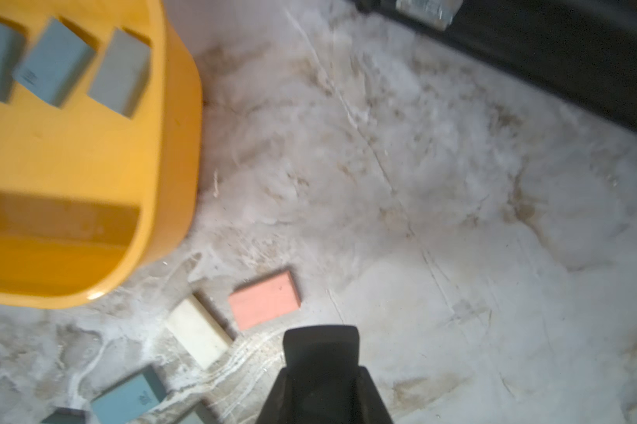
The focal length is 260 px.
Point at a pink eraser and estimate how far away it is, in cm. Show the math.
Location: (268, 298)
Edge pixels: (232, 312), (295, 289)
Span in pixels = sqrt((295 - 232)**2 + (312 - 289)**2) = 67 px
Actual span ~ 4.6 cm
Distance from the camera = focal length * actual span / span in pixels = 260 * 4.6 / 67 = 17.9 cm
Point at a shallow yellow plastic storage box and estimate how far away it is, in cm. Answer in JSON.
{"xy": [76, 180], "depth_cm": 18.0}
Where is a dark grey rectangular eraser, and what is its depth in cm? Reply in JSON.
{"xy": [120, 81], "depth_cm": 16.6}
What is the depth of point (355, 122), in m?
0.180
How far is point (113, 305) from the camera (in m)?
0.190
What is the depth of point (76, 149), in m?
0.178
